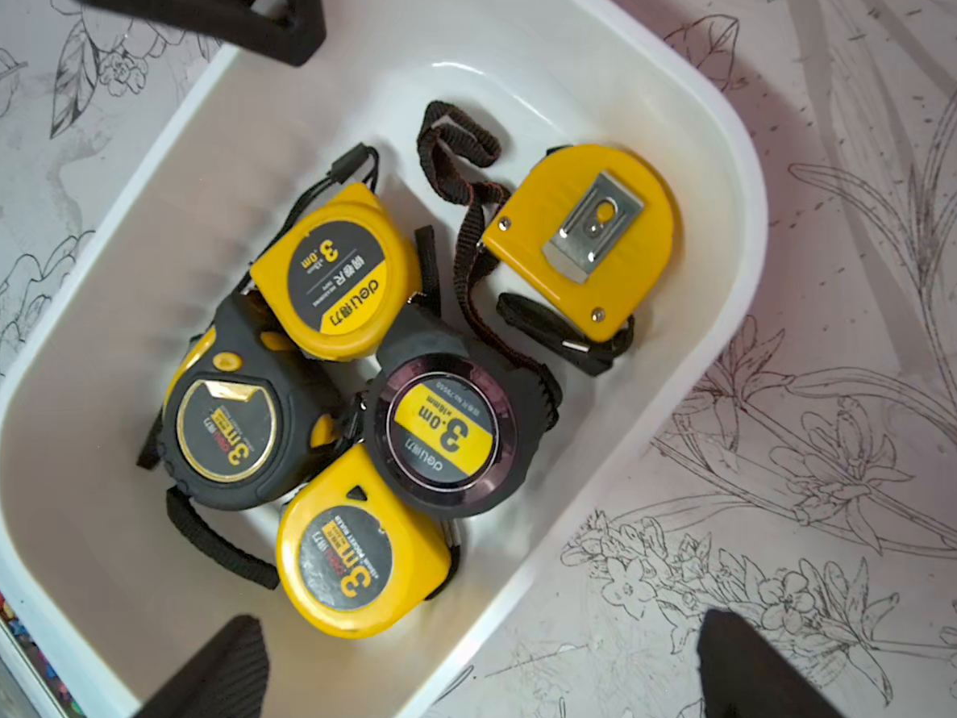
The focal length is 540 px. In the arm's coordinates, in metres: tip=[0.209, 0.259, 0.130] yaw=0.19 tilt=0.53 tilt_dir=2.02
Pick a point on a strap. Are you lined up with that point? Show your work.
Strap: pixel (224, 553)
Where the gripper would land: (530, 495)
Error right in the image: about -0.126 m
Error up in the image: about -0.028 m
Image right, in the arm's axes = (cos(yaw), sin(yaw)) = (cos(0.19), sin(0.19)) = (0.982, 0.189)
Image up, in the arm's axes = (-sin(yaw), cos(yaw)) = (-0.189, 0.982)
Move = error right * image right + error up * image up = -0.126 * (0.982, 0.189) + (-0.028) * (-0.189, 0.982) = (-0.118, -0.051) m
New position = tip + move = (0.209, 0.259) + (-0.118, -0.051) = (0.091, 0.208) m
Distance to move = sqrt((-0.118)^2 + (-0.051)^2) = 0.129 m
Lined up (within 0.02 m)? 0.129 >= 0.02, so no
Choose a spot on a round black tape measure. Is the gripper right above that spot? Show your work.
Round black tape measure: pixel (455, 409)
Where the gripper would land: (530, 495)
Error right in the image: about -0.023 m
Error up in the image: about 0.032 m
Image right, in the arm's axes = (cos(yaw), sin(yaw)) = (cos(0.19), sin(0.19)) = (0.982, 0.189)
Image up, in the arm's axes = (-sin(yaw), cos(yaw)) = (-0.189, 0.982)
Move = error right * image right + error up * image up = -0.023 * (0.982, 0.189) + 0.032 * (-0.189, 0.982) = (-0.029, 0.027) m
New position = tip + move = (0.209, 0.259) + (-0.029, 0.027) = (0.180, 0.286) m
Distance to move = sqrt((-0.029)^2 + 0.027^2) = 0.040 m
Lined up (within 0.02 m)? 0.040 >= 0.02, so no
